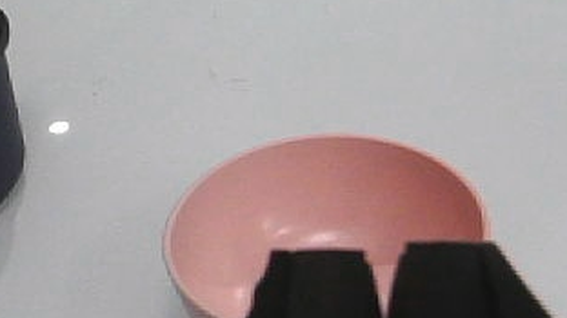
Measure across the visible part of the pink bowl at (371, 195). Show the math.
Actual size: about 13.6 cm
Opposite edges: (169, 266), (470, 186)
Size in the image = sqrt((470 - 169)^2 + (266 - 186)^2) = 311 px
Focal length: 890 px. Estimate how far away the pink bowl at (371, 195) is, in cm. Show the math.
Depth = focal length * actual size / size in the image = 890 * 13.6 / 311 = 38.9 cm
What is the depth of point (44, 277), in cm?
43.1
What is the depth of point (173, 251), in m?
0.36
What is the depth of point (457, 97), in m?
0.58
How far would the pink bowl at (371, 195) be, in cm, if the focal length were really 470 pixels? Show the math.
Depth = focal length * actual size / size in the image = 470 * 13.6 / 311 = 20.6 cm
